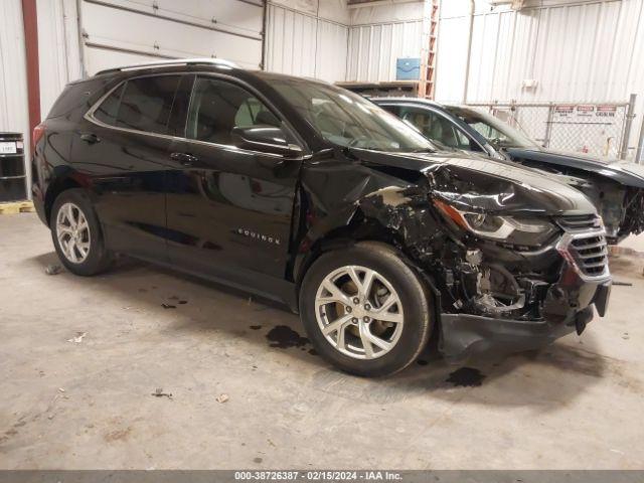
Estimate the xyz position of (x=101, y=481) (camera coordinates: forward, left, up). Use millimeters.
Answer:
(1855, 809, -879)

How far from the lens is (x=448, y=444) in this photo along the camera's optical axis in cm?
217

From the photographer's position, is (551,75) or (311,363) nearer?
(311,363)

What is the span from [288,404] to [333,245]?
2.68 ft

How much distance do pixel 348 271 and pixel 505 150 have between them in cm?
369

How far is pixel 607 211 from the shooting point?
500 cm

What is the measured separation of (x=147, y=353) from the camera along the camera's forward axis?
286cm

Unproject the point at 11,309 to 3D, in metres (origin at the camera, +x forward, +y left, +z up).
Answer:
(3.44, 2.11, -0.46)

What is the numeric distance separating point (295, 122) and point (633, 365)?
2466 mm

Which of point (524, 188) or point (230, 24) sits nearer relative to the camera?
point (524, 188)

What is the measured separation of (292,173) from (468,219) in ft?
3.17

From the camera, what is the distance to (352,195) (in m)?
2.55

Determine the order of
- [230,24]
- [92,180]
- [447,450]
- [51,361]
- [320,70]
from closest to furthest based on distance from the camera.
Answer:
[447,450] < [51,361] < [92,180] < [230,24] < [320,70]

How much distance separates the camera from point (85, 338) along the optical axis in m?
3.03

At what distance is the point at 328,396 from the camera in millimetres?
2500

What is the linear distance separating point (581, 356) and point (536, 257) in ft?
3.92

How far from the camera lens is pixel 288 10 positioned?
1177cm

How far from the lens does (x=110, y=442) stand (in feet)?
6.79

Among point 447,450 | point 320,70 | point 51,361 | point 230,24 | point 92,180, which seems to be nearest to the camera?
point 447,450

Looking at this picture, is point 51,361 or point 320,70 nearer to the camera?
point 51,361

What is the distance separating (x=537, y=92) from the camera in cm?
1066

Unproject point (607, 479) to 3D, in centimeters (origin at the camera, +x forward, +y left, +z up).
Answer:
(199, -112, -94)

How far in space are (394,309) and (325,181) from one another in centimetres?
74
